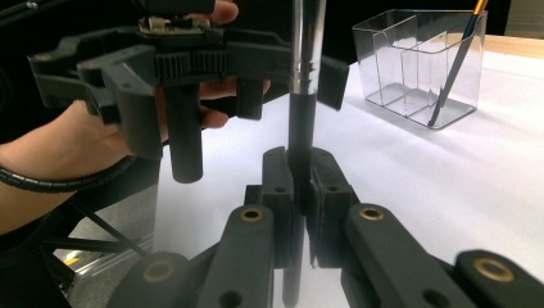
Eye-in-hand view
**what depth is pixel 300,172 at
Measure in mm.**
80

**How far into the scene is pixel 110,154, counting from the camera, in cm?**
23

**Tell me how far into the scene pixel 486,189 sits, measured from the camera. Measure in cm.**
22

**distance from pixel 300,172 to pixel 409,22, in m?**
0.32

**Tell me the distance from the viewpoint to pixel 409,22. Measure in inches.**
12

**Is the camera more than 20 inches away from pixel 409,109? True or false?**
false

